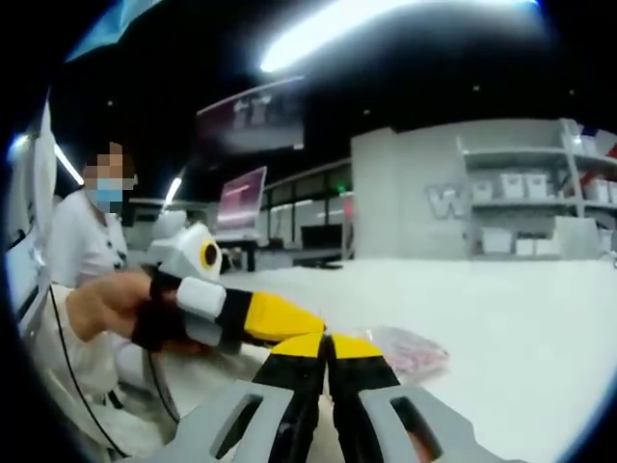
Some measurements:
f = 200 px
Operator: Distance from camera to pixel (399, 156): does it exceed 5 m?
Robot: nope
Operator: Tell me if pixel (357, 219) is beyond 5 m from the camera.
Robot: nope
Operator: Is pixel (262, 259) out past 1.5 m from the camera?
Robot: yep
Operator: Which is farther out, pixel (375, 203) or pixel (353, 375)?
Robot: It's pixel (375, 203).
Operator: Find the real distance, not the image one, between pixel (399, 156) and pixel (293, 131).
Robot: They're about 2.69 m apart.
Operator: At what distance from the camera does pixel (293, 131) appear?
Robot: About 0.65 m.
